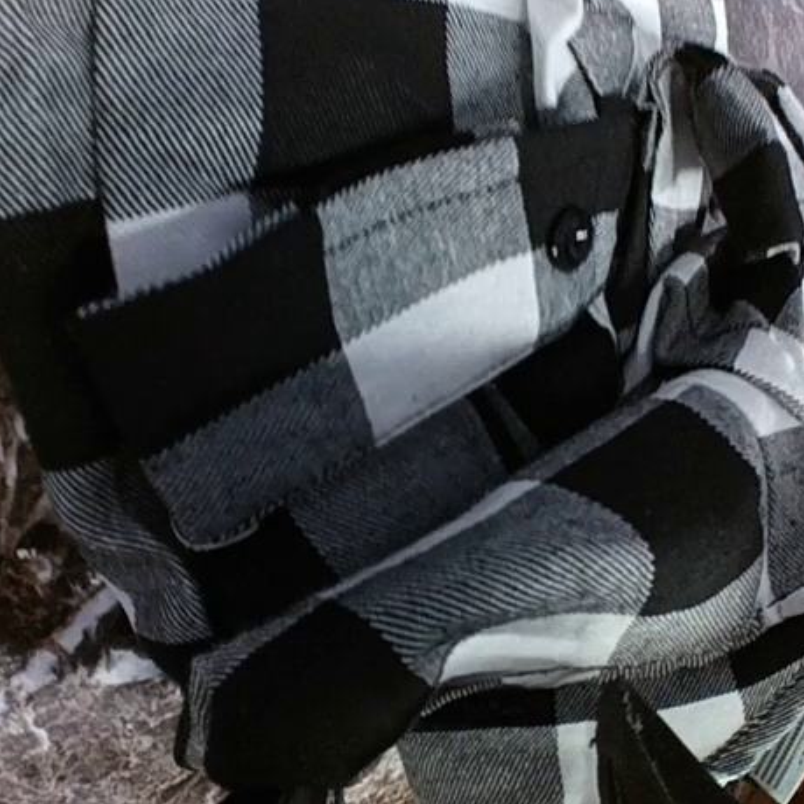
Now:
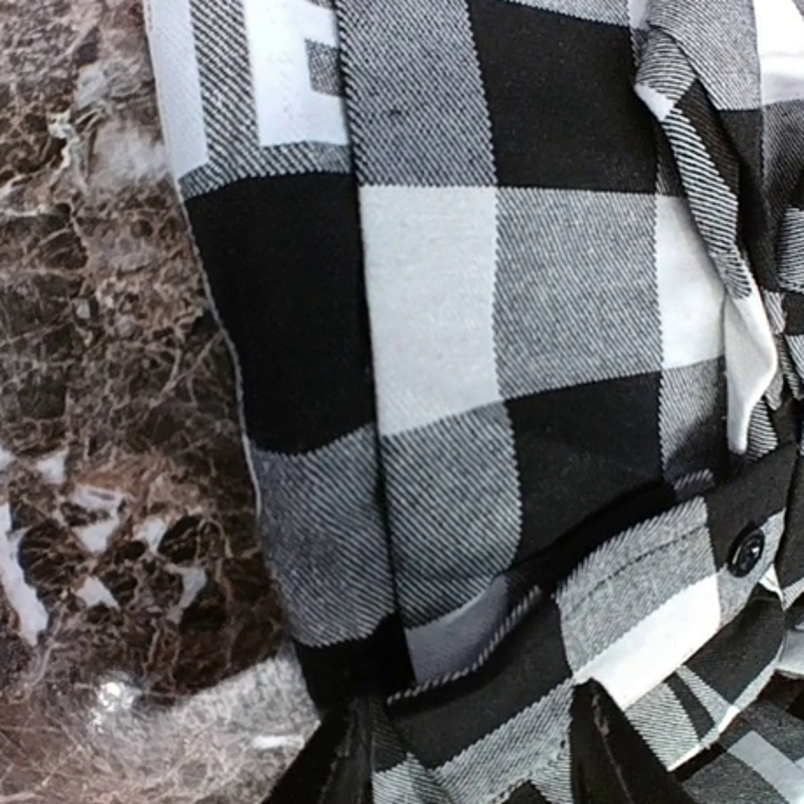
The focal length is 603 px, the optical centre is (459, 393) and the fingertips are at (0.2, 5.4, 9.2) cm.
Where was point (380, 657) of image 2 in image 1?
[74, 270]
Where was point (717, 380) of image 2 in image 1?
[519, 44]
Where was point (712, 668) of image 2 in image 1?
[525, 404]
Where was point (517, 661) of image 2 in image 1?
[261, 290]
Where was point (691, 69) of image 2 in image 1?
out of view
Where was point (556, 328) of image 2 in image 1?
out of view
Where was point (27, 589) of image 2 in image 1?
out of view
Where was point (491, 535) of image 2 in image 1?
[227, 129]
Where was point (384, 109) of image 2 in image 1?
out of view
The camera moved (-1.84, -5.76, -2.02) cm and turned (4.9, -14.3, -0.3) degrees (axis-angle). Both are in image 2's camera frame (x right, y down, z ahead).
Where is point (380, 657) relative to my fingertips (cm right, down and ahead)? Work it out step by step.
Same point in image 1: (74, 270)
Lens distortion: too large to triangulate
Depth by eye ≈ 9.8 cm
Right of the camera ≈ -1.4 cm
Down from the camera ≈ 4.6 cm
Offset = (right, down, depth) - fingertips = (-1.4, 4.6, 9.8) - (0.2, 5.4, 9.2) = (-1.6, -0.8, 0.6) cm
Would closing now pinch that exact spot? maybe
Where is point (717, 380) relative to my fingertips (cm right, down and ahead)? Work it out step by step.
Same point in image 1: (519, 44)
Lens distortion: too large to triangulate
Depth by eye ≈ 12.7 cm
Right of the camera ≈ 5.8 cm
Down from the camera ≈ -0.3 cm
Offset = (right, down, depth) - fingertips = (5.8, -0.3, 12.7) - (0.2, 5.4, 9.2) = (5.6, -5.7, 3.5) cm
Would closing now pinch that exact spot? no
